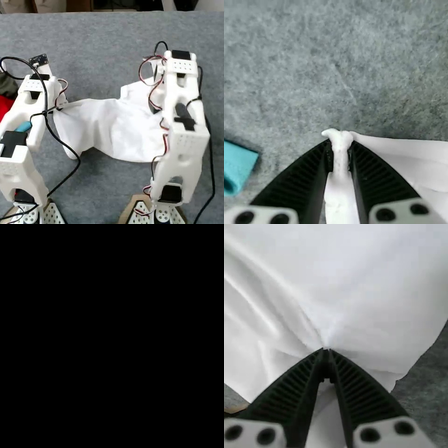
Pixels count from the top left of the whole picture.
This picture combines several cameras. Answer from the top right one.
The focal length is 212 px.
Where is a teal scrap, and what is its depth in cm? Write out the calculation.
Position in the image: (224, 170)
Endpoints: (232, 143), (232, 195)
Size in pixels = 195 - 143 = 52 px
Actual size ~ 3.0 cm
Depth = focal length * actual size / size in pixels = 212 * 3.0 / 52 = 12.2 cm
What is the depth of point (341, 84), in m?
0.114
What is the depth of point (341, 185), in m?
0.128
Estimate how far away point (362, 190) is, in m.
0.090
